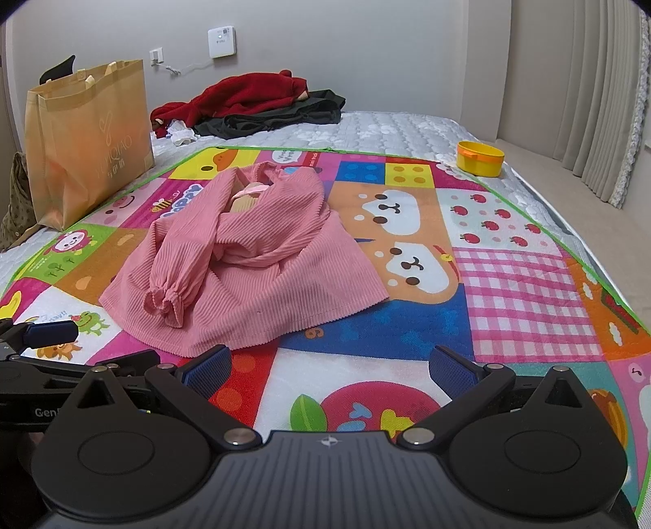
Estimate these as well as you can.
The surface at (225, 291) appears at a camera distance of 321mm.
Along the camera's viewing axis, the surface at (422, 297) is 319mm out.
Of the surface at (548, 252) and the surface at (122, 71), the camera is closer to the surface at (548, 252).
